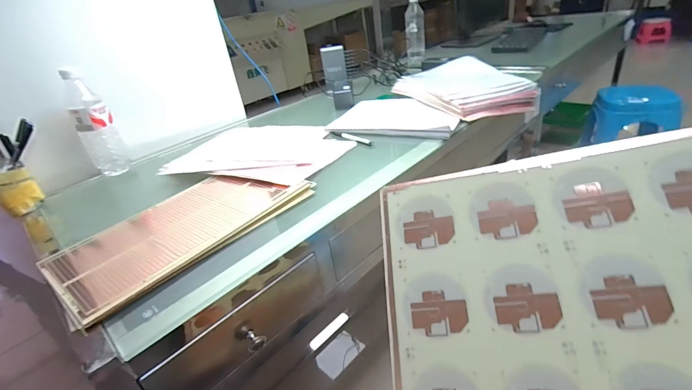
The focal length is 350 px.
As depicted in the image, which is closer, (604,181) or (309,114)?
(604,181)

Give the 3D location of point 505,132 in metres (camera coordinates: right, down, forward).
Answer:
(0.398, -0.155, 0.881)

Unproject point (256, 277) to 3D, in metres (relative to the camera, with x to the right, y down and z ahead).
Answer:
(-0.114, 0.105, 0.450)

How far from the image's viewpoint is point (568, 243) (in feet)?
1.087

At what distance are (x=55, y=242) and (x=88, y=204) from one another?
0.095 meters

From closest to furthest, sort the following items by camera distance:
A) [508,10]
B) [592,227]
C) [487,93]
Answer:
1. [592,227]
2. [487,93]
3. [508,10]

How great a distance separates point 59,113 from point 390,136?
777 mm

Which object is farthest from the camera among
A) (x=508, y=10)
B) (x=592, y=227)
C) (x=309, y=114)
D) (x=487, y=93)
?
(x=508, y=10)

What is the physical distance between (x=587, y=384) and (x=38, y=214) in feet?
2.866

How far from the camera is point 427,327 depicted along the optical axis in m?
0.350

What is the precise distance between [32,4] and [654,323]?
3.953 ft

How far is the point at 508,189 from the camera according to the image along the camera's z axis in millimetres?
370

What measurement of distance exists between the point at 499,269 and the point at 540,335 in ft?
0.212

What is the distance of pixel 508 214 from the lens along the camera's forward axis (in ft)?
1.182

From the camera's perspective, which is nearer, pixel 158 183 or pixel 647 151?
pixel 647 151

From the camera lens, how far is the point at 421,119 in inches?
31.59

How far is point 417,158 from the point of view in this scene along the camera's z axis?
2.099ft

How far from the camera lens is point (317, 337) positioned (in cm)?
107.7

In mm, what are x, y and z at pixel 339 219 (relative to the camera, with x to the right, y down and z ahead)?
(-10, 38, 538)

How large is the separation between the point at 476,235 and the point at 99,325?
0.416m

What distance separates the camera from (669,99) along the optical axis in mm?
1383

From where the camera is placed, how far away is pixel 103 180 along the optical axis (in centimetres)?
75.5
